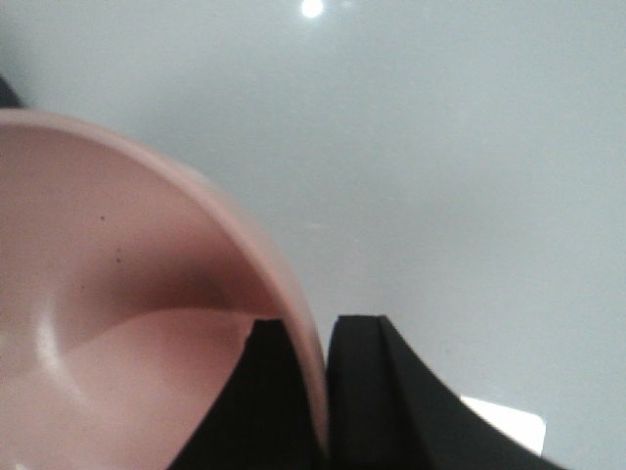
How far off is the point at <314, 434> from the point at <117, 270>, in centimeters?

12.2 centimeters or so.

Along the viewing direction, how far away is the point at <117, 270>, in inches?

Roughly 7.2 inches.

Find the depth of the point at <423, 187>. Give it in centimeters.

Approximately 26.0 centimeters.

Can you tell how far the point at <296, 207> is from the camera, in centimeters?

26.4 centimeters, roughly.

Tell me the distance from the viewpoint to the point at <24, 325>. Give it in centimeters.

Roughly 17.4 centimeters from the viewpoint.

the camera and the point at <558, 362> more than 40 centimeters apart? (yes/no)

no

